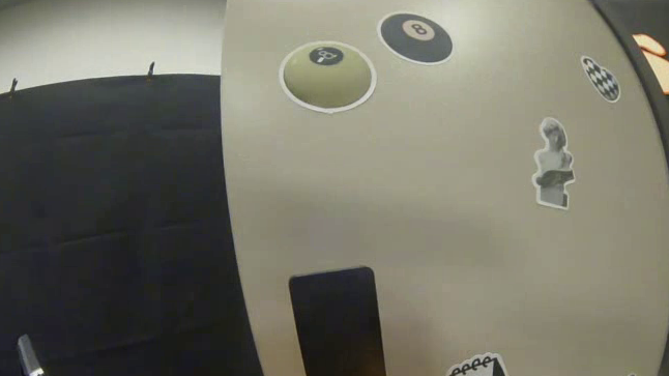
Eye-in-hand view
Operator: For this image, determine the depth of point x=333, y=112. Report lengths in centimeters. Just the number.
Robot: 14.7
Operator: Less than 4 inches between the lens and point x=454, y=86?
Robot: no
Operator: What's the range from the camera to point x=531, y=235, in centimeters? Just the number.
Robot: 14.6
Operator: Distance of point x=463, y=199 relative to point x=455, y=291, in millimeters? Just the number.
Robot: 48
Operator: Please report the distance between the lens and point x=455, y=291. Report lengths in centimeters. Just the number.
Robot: 13.1
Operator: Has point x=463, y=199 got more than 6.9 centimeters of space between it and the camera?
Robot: yes
